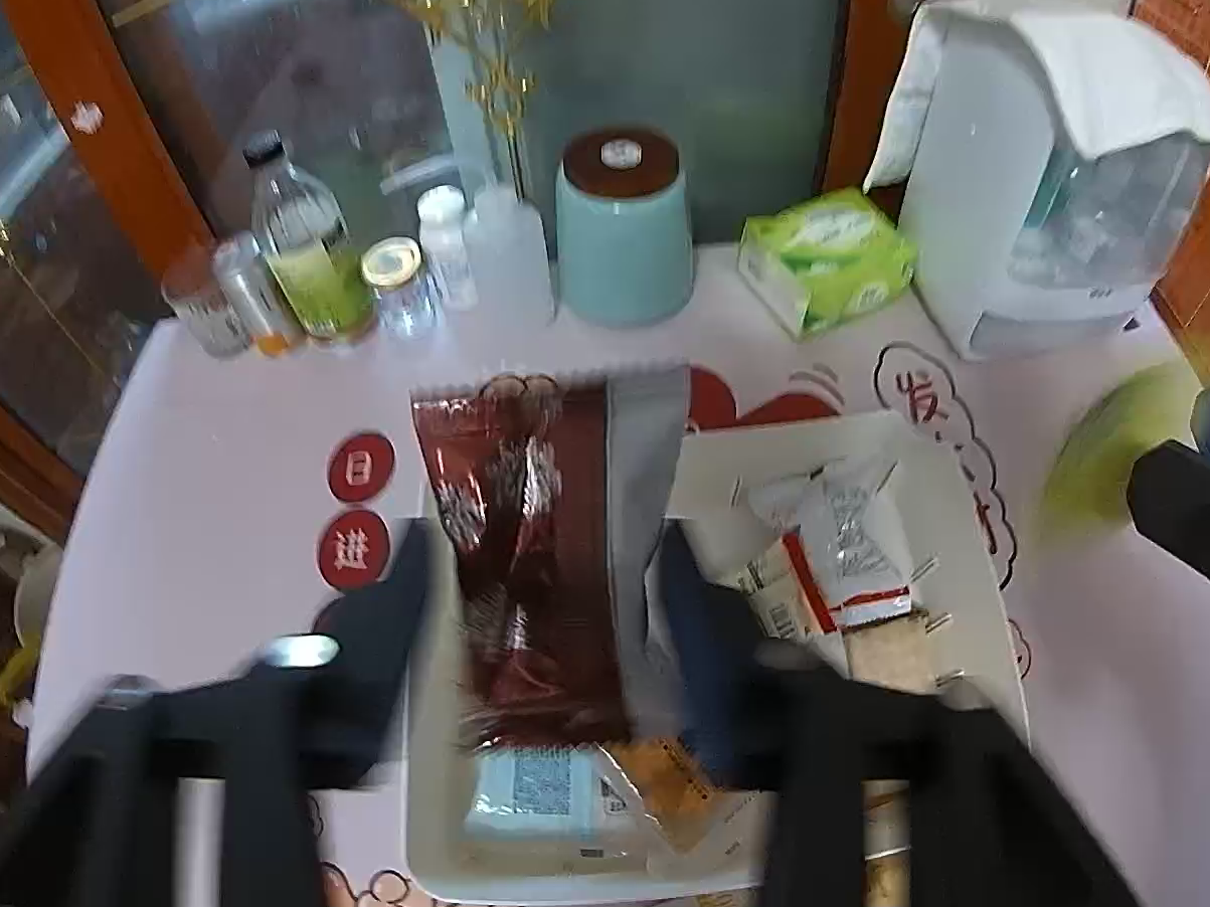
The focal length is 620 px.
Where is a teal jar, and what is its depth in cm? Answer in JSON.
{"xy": [626, 233], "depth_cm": 43.0}
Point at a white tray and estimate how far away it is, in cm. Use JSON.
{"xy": [945, 521], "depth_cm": 30.5}
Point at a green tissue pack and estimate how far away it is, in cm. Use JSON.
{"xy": [827, 274], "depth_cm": 43.4}
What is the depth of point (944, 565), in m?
0.302
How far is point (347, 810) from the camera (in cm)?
30.0
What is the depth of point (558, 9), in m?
0.411
